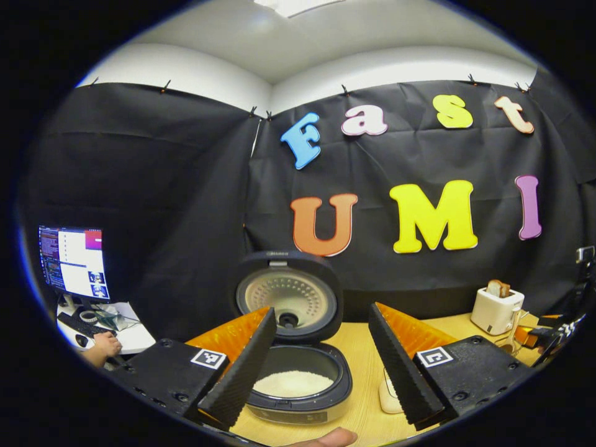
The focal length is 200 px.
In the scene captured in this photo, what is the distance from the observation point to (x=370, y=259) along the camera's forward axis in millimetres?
710

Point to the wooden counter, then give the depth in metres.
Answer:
(364, 347), 0.481 metres

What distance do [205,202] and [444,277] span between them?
1079 mm

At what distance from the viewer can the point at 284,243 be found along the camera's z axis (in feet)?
2.886

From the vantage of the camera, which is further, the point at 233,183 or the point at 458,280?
the point at 233,183

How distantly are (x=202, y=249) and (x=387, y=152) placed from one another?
94.1cm

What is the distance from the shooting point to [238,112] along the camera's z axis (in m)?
0.989

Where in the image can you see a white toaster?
(495,309)

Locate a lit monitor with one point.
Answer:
(74,261)

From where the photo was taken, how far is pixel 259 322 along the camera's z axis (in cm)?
11.7

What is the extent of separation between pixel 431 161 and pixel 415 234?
0.337 m

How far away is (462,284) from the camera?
20.14 inches

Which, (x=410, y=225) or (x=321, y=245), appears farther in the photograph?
(x=321, y=245)

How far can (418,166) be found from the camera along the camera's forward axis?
62.9 centimetres

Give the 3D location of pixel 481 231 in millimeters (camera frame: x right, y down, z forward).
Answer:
(651, 33, 477)

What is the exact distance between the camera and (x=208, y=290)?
2.660 ft

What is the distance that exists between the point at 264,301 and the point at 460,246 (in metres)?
0.675

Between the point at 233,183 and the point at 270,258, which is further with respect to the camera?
the point at 233,183

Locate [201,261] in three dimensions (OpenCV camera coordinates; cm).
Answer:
(-45.0, 19.5, 81.8)

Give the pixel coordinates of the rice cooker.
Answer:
(296,378)

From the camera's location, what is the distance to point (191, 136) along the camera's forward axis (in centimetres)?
79.3
